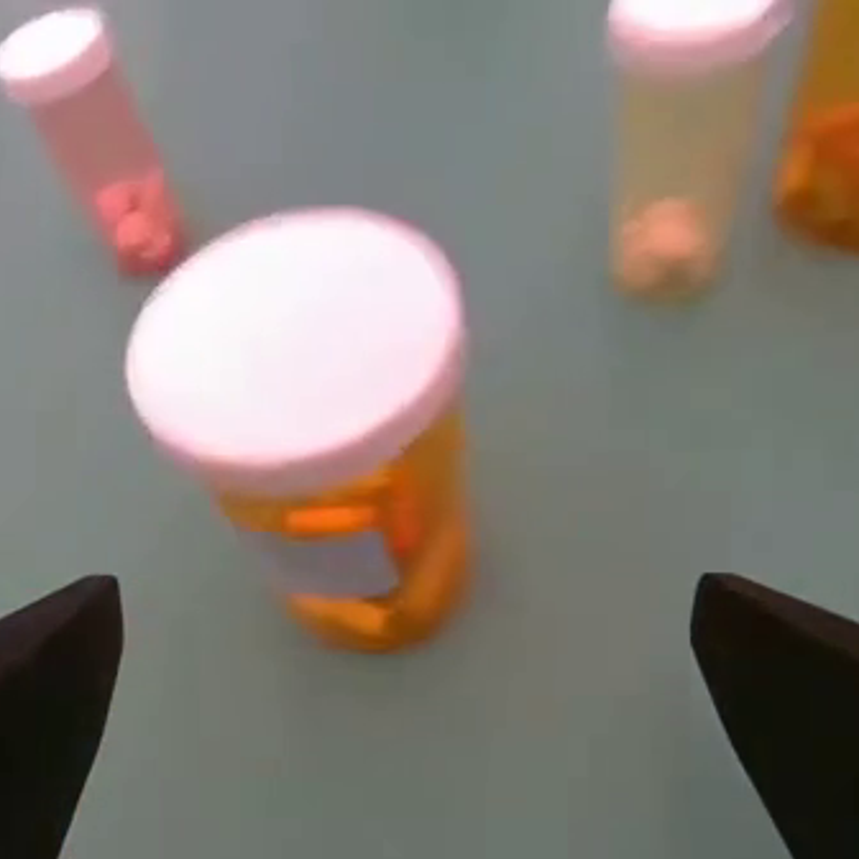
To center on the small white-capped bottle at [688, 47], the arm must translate right.
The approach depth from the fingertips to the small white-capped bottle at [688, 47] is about 2 inches.
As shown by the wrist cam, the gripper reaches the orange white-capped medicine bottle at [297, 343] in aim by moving up.
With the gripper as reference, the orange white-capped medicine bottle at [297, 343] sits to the left.
